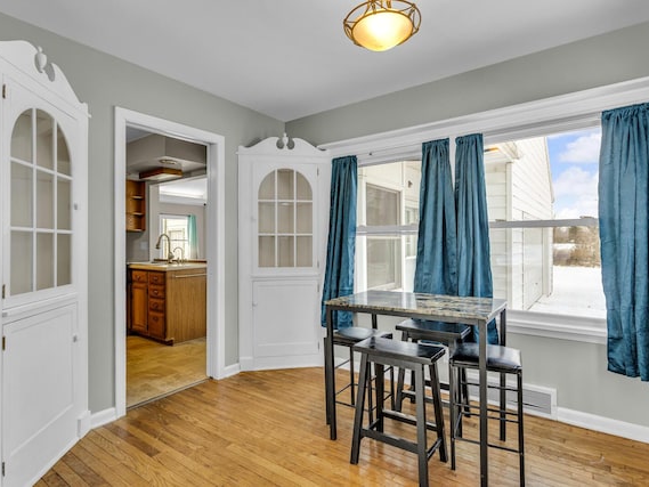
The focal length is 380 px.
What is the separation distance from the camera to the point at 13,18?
7.63ft

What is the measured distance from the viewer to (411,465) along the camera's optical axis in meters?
2.17

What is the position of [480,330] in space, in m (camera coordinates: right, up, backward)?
(0.82, -0.46, -1.97)

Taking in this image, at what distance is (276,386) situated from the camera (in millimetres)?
3389

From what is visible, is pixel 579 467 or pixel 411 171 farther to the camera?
pixel 411 171

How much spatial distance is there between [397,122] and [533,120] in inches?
44.9

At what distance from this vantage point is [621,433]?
2.44 meters

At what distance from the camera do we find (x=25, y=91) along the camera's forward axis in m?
2.02

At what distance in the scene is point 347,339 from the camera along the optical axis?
267 centimetres

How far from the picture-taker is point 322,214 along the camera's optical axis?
12.9ft

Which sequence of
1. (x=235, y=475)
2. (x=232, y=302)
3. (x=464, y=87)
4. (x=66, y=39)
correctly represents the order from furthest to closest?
(x=232, y=302)
(x=464, y=87)
(x=66, y=39)
(x=235, y=475)

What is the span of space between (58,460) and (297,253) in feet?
7.97

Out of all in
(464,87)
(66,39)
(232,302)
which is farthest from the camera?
(232,302)

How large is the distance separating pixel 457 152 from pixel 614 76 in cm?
108

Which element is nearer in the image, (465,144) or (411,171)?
(465,144)

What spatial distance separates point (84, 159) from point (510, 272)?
127 inches

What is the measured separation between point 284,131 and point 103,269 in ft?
8.03

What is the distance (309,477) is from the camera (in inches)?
81.3

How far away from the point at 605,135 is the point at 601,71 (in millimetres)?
443

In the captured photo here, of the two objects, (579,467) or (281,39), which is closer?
(579,467)

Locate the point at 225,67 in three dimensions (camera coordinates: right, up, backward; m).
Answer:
(-0.80, 1.42, -3.06)

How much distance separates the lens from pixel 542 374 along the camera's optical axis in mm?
2738

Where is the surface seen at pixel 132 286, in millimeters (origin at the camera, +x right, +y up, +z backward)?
(-2649, -600, -5269)
